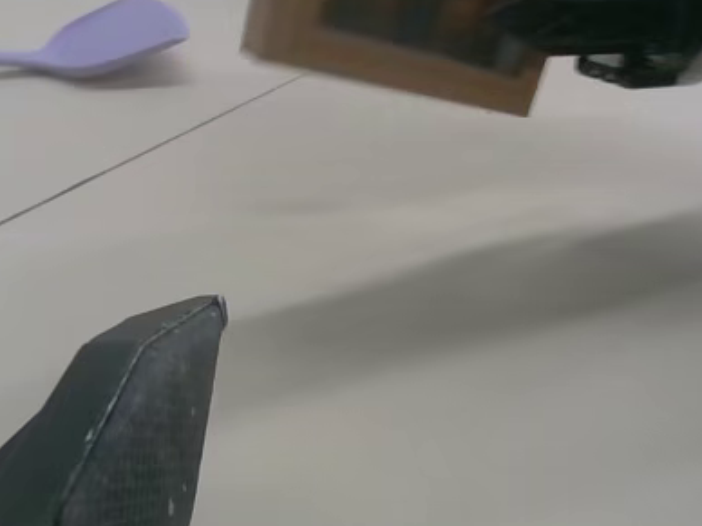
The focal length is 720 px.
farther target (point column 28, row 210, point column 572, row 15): point column 28, row 210
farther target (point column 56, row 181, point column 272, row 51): point column 56, row 181
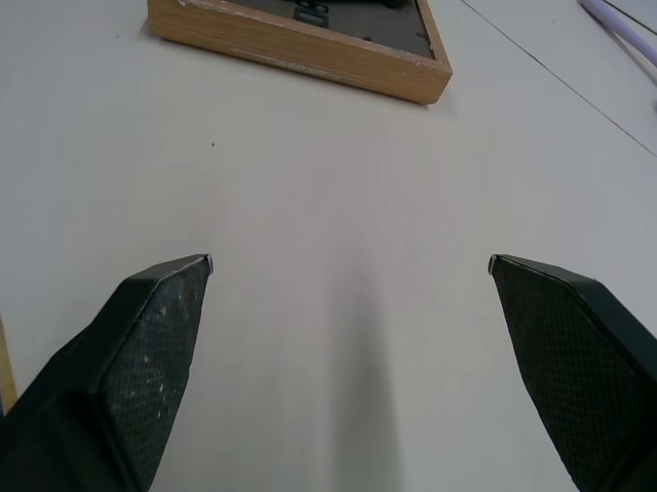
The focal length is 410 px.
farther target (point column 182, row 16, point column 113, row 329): point column 182, row 16
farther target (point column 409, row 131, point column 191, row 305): point column 409, row 131
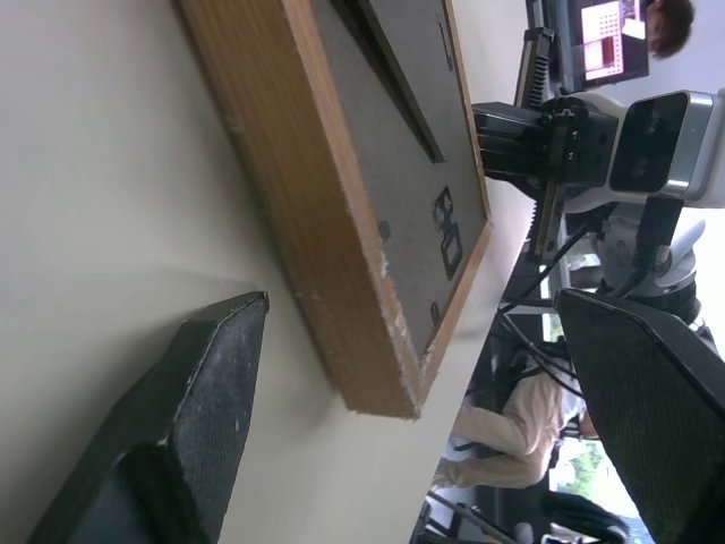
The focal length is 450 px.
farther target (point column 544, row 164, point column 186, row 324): point column 544, row 164
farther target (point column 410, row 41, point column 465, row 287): point column 465, row 287
